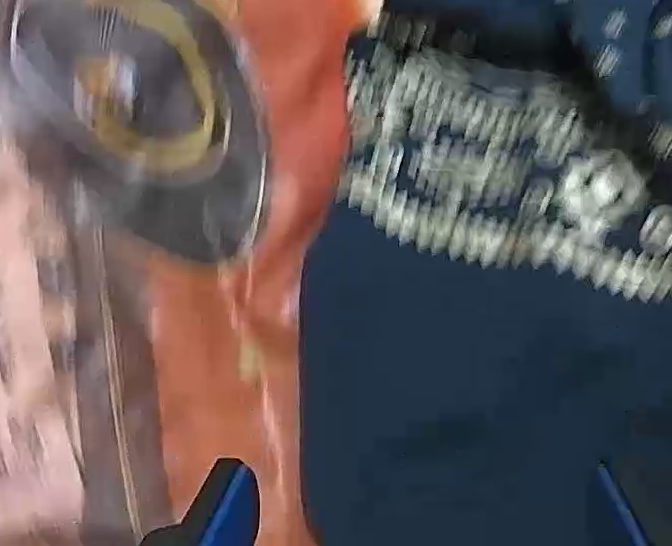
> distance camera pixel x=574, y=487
Pixel x=574, y=487 sits about 15.7cm away.
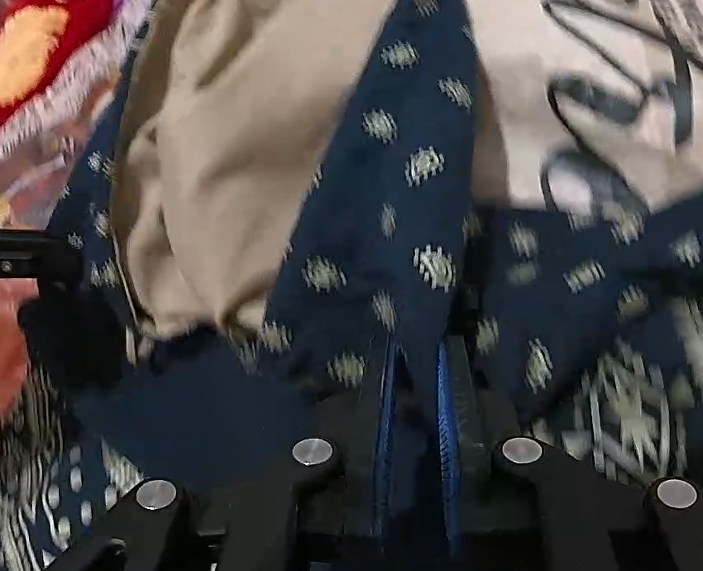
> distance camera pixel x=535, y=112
Pixel x=535, y=112 sits about 20.5cm away.
